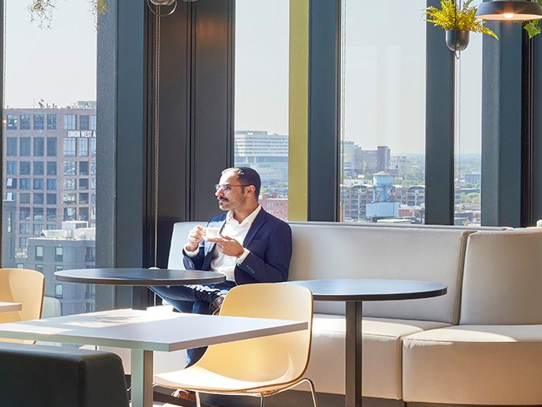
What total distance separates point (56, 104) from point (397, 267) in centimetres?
200

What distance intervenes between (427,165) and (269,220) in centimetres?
433

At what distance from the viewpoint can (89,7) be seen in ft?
24.7

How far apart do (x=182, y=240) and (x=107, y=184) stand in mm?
585

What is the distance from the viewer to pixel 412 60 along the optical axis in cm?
1008

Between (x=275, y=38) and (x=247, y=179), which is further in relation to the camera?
(x=275, y=38)

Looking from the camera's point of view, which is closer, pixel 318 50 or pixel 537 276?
pixel 537 276

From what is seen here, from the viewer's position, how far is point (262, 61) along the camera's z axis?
8.84 m

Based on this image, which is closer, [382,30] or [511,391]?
[511,391]

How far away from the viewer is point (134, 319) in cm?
456

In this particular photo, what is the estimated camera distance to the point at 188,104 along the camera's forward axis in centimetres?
780

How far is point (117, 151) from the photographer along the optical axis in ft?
25.0

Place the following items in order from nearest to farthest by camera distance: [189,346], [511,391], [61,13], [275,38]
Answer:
[189,346] < [511,391] < [61,13] < [275,38]

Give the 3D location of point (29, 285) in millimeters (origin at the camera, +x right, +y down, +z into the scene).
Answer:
(-898, 303, 5411)

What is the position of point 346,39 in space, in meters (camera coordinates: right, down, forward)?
(0.50, -1.09, 9.49)

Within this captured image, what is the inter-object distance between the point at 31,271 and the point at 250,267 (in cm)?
102

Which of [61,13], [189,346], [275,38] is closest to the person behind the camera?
[189,346]

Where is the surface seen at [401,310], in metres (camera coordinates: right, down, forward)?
(0.62, 0.50, 6.79)

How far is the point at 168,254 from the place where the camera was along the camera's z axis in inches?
302

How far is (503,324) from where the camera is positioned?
6.46m

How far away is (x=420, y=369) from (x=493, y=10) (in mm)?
2382

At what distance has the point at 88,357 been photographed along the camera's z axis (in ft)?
11.2

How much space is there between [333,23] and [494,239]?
305 cm
